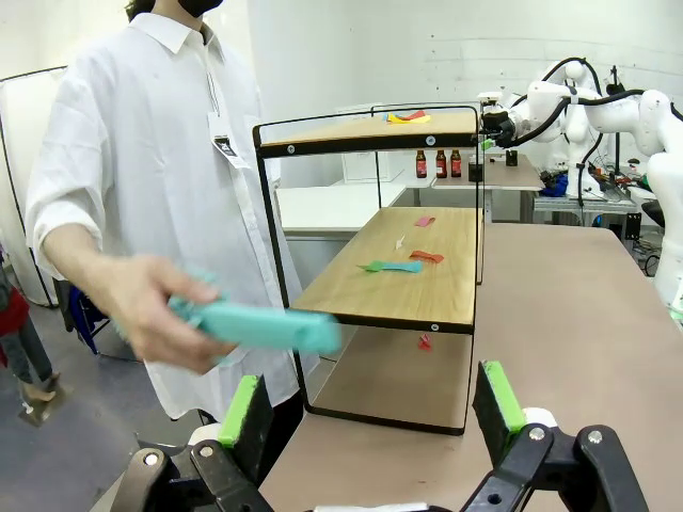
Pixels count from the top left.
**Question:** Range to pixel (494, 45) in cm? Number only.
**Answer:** 257.9

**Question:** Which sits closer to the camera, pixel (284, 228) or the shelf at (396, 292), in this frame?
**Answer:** shelf at (396, 292)

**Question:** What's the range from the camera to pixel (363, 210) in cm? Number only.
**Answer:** 132.8

